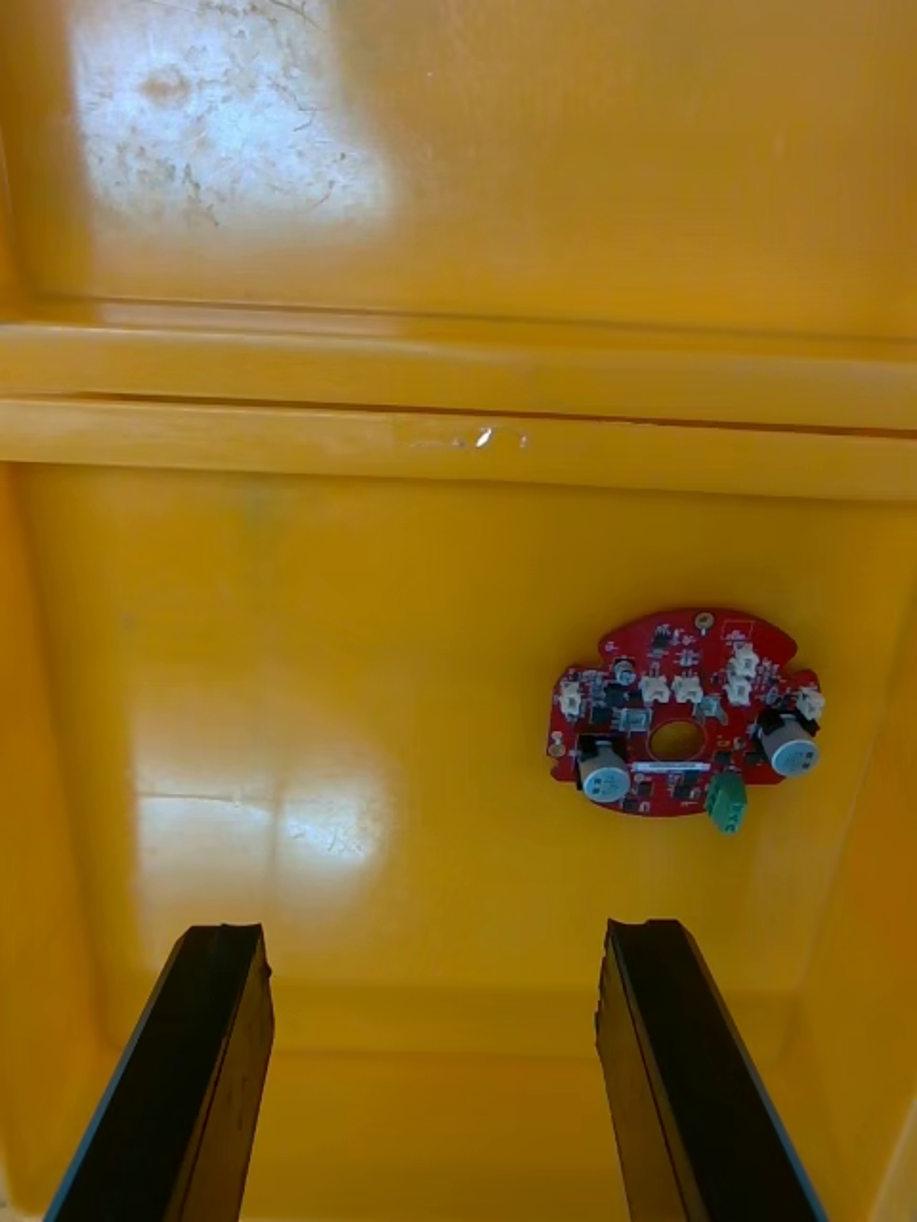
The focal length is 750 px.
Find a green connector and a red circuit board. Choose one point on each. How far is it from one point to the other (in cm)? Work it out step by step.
Green connector: pixel (726, 799), depth ≈ 26.6 cm
Red circuit board: pixel (707, 652), depth ≈ 24.6 cm
Offset in the image plane ≈ 5.6 cm
Depth offset = 26.6 − 24.6 = 2.0 cm
Total distance = √(offset in the image plane² + depth offset²) = √(5.6² + 2.0²) = 5.9 cm
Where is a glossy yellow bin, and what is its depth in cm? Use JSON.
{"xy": [316, 422], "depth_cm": 17.2}
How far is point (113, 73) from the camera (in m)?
0.202
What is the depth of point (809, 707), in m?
0.252
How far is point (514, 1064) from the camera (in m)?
0.333
